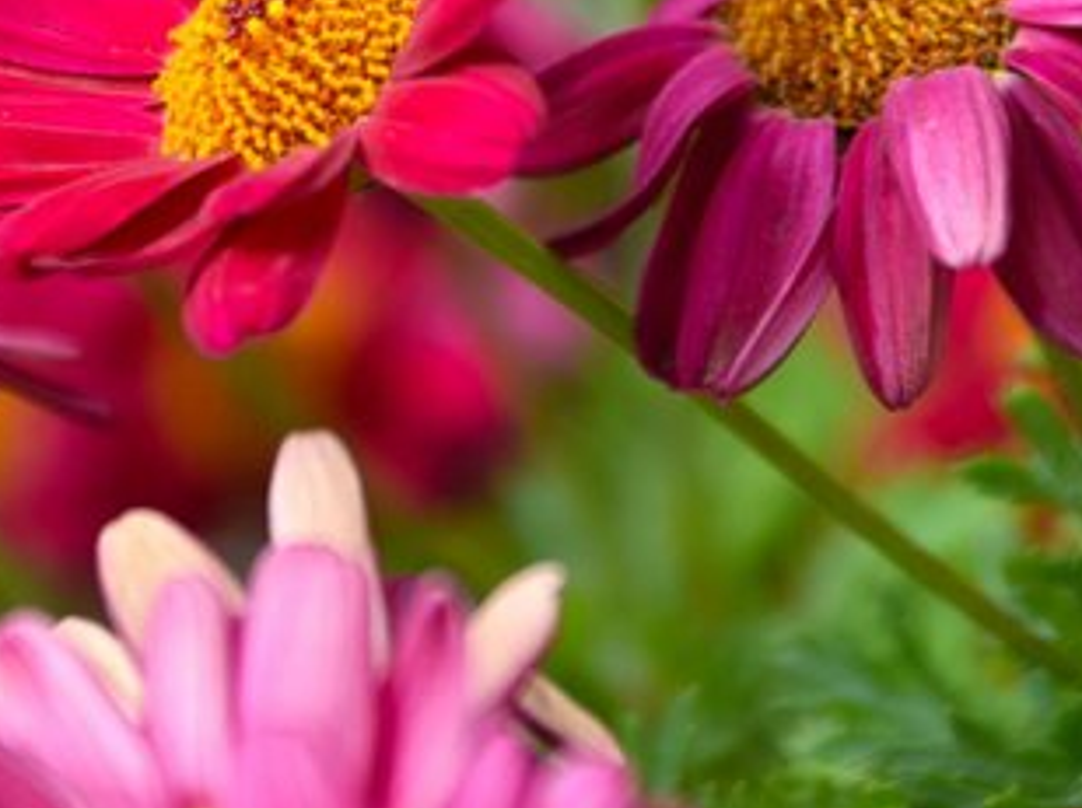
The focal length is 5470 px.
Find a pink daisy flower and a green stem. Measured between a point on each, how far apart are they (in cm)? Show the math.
Pink daisy flower: at (285, 764), depth ≈ 23.2 cm
Green stem: at (754, 435), depth ≈ 26.6 cm
Difference in the image plane ≈ 2.5 cm
Depth difference = 26.6 - 23.2 = 3.4 cm
Straight-line distance = sqrt(difference in the image plane^2 + depth difference^2) = sqrt(2.5^2 + 3.4^2) = 4.2 cm
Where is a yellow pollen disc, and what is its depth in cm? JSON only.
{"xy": [292, 40], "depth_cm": 26.8}
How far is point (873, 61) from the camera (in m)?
0.272
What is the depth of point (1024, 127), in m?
0.268
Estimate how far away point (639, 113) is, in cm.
27.2
